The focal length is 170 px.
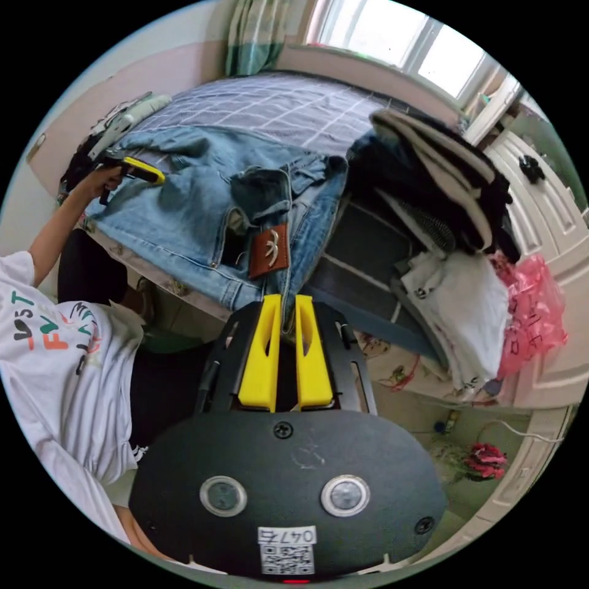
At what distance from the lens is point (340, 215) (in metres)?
0.34

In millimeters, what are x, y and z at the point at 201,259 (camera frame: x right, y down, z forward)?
(-154, -64, 254)

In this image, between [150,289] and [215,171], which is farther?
[150,289]

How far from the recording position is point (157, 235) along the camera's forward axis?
0.836 feet

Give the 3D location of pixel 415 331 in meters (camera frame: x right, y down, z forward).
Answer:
(0.245, 0.068, 0.300)

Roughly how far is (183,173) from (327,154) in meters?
0.39

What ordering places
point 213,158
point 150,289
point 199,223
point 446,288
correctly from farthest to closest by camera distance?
point 150,289 > point 213,158 > point 199,223 > point 446,288

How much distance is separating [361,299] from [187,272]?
0.31m

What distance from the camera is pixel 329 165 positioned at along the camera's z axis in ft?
1.13

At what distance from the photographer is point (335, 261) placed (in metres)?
0.32

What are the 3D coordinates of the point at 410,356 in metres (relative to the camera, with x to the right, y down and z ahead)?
(0.236, 0.120, 0.299)

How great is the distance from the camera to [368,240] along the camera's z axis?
338 millimetres

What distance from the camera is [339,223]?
13.38 inches

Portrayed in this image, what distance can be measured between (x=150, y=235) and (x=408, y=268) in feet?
1.71

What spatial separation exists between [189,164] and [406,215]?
1.765ft

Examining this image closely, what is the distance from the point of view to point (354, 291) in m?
0.31

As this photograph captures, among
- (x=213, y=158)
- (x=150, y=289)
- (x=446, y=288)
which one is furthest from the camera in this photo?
(x=150, y=289)

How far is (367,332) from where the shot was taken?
29.5 centimetres

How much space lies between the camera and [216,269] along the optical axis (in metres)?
0.25

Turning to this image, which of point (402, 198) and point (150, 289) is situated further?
point (150, 289)

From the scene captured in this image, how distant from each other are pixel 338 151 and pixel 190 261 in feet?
1.72

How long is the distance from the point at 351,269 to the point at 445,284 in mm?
171

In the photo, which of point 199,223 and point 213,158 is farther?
point 213,158
